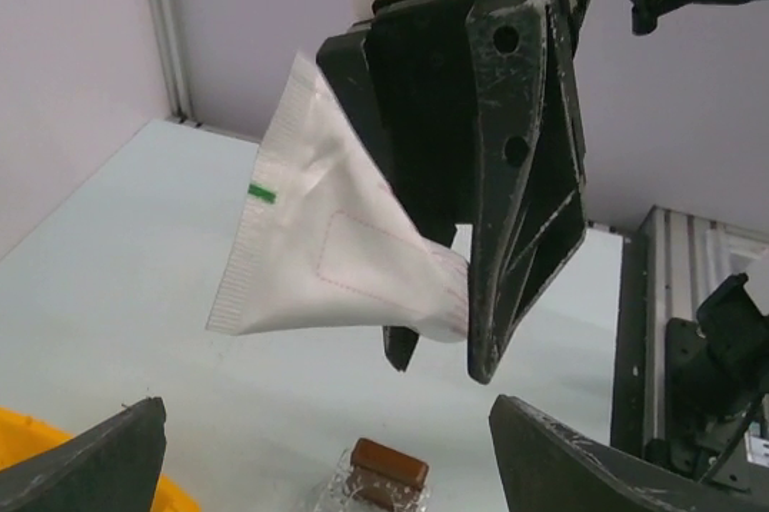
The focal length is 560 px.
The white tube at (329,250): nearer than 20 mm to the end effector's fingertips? no
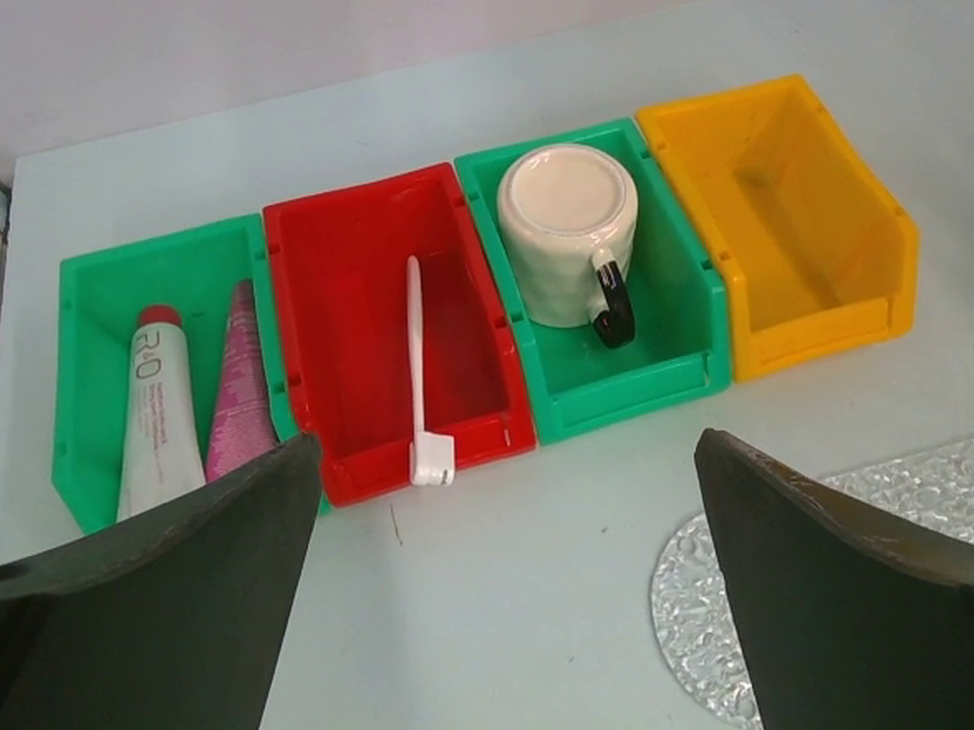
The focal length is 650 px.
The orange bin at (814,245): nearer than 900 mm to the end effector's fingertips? yes
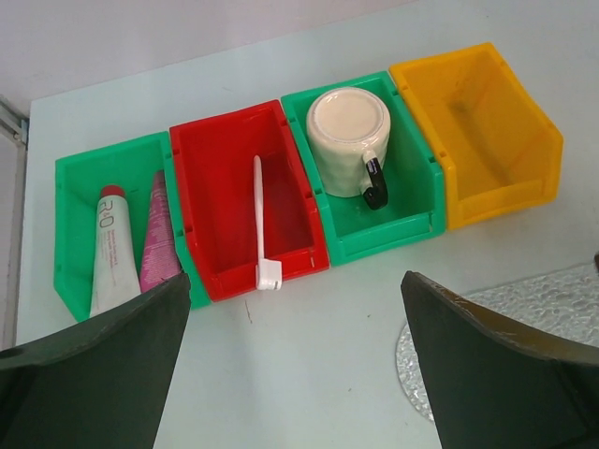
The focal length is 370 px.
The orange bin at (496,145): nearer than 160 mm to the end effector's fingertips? no
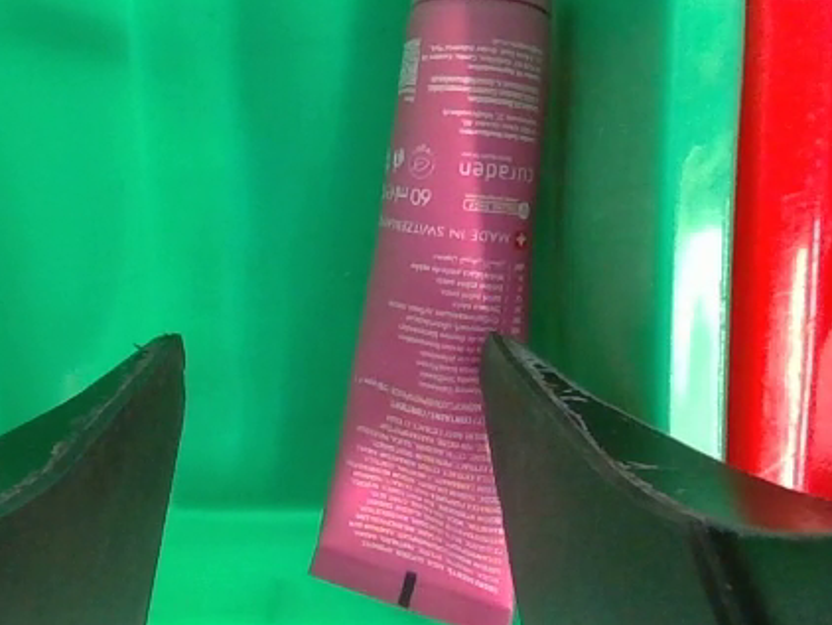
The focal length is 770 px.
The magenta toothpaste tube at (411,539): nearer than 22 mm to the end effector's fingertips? no
